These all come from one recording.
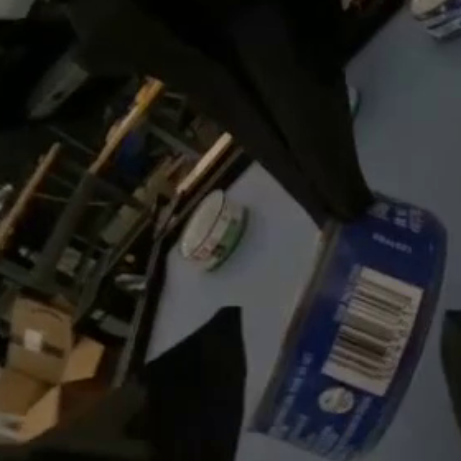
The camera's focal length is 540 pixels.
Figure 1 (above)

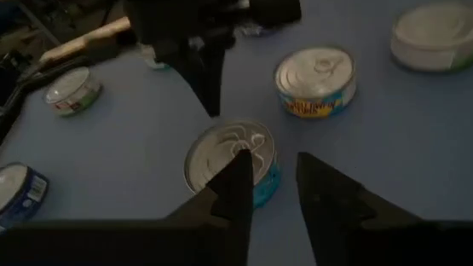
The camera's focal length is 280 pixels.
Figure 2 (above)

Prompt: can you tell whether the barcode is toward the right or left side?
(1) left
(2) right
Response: 1

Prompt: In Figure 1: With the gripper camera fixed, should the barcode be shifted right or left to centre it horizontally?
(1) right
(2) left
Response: 2

